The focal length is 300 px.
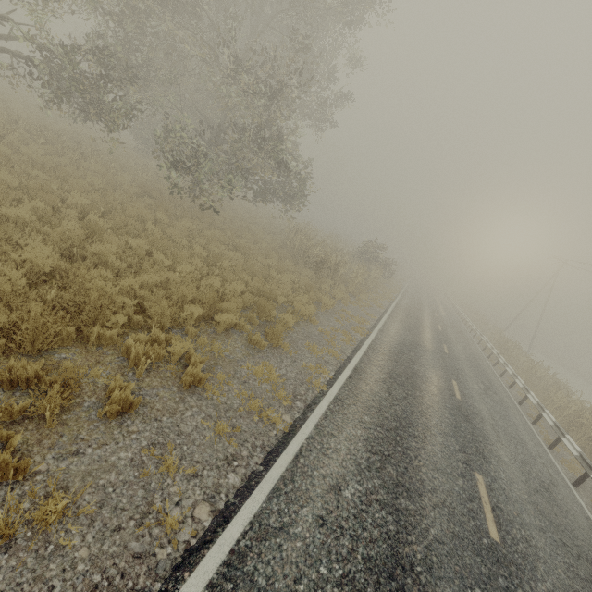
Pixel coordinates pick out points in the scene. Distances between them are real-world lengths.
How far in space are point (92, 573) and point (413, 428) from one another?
6524 mm

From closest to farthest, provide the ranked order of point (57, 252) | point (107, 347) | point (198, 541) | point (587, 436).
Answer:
point (198, 541), point (107, 347), point (57, 252), point (587, 436)

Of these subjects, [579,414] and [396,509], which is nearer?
[396,509]

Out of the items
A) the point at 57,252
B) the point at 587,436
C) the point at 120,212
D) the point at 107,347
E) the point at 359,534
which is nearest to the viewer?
the point at 359,534

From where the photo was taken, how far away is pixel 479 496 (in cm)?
601

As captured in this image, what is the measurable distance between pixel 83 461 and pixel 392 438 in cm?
553

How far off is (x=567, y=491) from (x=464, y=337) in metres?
17.1

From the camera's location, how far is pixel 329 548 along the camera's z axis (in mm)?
3662

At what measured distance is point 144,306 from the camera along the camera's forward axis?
6.77 meters

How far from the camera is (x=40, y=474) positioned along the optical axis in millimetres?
3086

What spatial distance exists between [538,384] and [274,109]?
24.3 meters

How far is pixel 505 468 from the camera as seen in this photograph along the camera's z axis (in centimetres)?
764

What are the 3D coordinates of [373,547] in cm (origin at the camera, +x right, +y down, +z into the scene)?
(103, 334, 393)

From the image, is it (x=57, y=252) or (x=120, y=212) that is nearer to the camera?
(x=57, y=252)

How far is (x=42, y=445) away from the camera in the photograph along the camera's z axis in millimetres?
3318

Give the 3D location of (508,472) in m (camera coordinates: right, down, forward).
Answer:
(5.41, 4.49, 7.54)

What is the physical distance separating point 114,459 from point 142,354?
5.82 ft

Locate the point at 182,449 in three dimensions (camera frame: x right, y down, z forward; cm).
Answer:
(-157, 212, 409)

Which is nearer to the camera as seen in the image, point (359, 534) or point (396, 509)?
point (359, 534)

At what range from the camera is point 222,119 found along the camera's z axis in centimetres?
1755

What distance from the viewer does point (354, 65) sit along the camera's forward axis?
65.6ft

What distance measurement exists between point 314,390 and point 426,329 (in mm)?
14252

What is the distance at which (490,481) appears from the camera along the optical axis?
6719 mm
